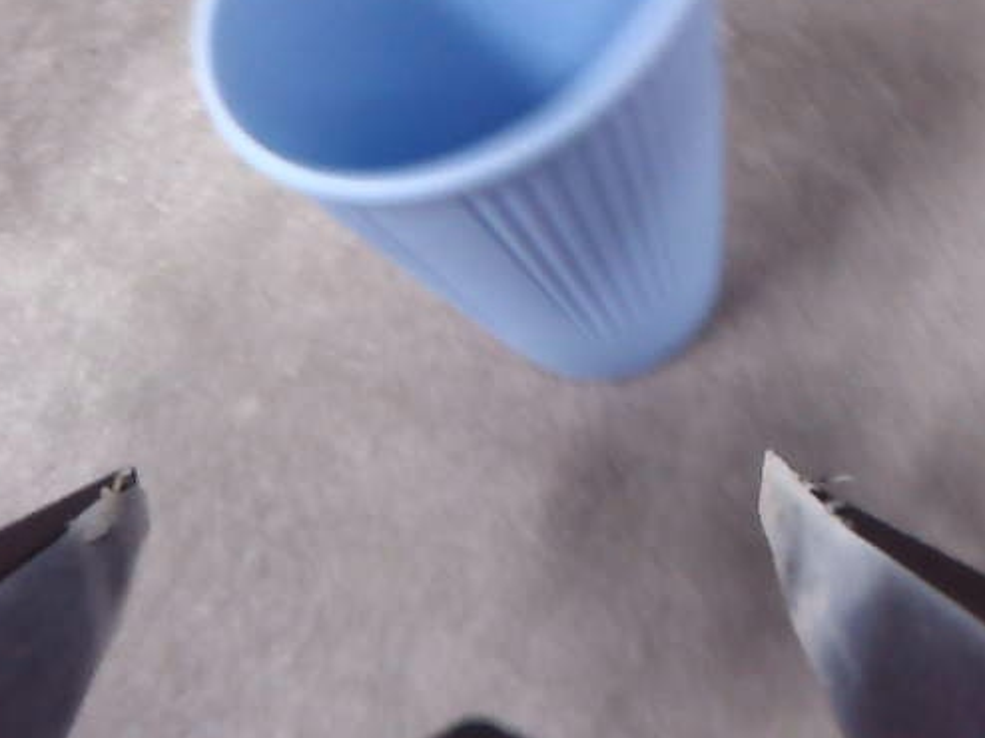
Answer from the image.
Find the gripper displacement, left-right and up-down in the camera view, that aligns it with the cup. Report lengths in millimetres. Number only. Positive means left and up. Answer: [1, 58]
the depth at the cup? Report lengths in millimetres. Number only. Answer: 194
